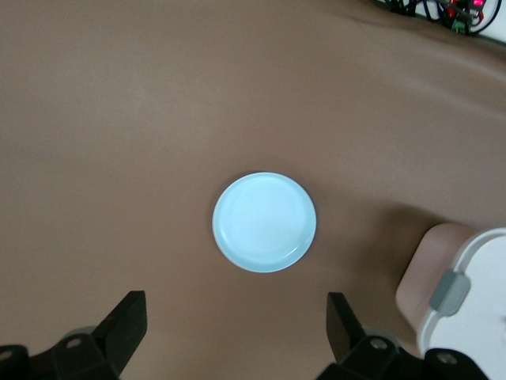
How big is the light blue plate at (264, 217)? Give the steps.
Real span ≈ 18.8 cm
Endpoints: (213, 222), (315, 222)
Apparent span = 315 − 213 = 102 px
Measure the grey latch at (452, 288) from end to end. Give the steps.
Real span ≈ 6.6 cm
Endpoints: (439, 314), (461, 273)
Apparent span = √((461 − 439)² + (314 − 273)²) = 47 px
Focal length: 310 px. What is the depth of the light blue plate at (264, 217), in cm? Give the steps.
Depth = focal length × real span / apparent span = 310 × 18.8 / 102 = 57.1 cm
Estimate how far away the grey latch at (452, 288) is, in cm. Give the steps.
Depth = focal length × real span / apparent span = 310 × 6.6 / 47 = 43.5 cm
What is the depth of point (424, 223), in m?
0.579
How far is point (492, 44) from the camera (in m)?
0.540
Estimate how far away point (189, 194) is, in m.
0.567
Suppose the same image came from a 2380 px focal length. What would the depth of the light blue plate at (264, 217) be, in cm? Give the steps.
Depth = focal length × real span / apparent span = 2380 × 18.8 / 102 = 438.7 cm
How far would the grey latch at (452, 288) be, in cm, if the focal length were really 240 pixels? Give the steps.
Depth = focal length × real span / apparent span = 240 × 6.6 / 47 = 33.7 cm
